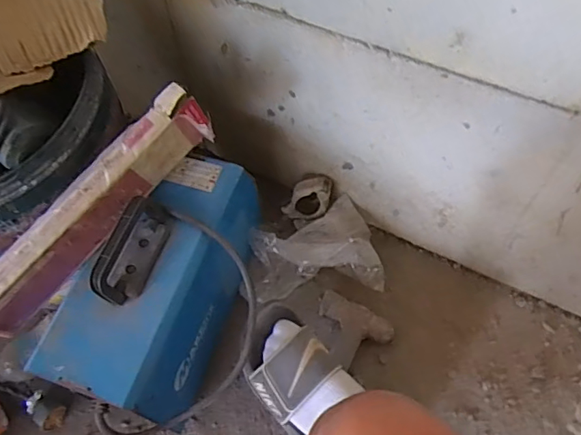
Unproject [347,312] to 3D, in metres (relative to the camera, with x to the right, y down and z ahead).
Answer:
(0.085, 0.141, 0.753)

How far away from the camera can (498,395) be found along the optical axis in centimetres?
71.3

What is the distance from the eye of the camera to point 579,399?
0.71 metres

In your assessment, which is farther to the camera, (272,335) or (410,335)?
(410,335)

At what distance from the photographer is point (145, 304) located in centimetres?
56.8

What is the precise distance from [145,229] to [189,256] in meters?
0.06

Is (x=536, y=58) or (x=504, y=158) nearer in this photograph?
(x=536, y=58)

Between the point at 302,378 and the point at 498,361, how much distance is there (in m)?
0.31

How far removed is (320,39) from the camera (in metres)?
0.58

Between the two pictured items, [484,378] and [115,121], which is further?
[484,378]

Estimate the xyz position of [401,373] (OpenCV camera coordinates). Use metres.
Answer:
(0.158, 0.223, 0.729)

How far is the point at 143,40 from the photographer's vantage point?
73.9 centimetres

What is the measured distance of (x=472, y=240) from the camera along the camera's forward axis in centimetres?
73.7

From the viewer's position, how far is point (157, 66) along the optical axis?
2.533 feet

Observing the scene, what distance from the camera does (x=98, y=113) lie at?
55.1 centimetres

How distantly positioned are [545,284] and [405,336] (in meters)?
0.21

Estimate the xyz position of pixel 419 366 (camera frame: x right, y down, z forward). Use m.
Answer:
(0.185, 0.214, 0.733)

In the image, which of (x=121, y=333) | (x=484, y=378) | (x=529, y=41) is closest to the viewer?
(x=529, y=41)

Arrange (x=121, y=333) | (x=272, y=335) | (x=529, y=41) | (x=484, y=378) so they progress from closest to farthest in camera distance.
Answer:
(x=529, y=41) < (x=121, y=333) < (x=272, y=335) < (x=484, y=378)

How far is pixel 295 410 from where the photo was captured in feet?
2.03

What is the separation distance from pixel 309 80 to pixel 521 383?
1.682 feet

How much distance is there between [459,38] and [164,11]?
15.78 inches

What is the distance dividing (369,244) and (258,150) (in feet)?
0.78
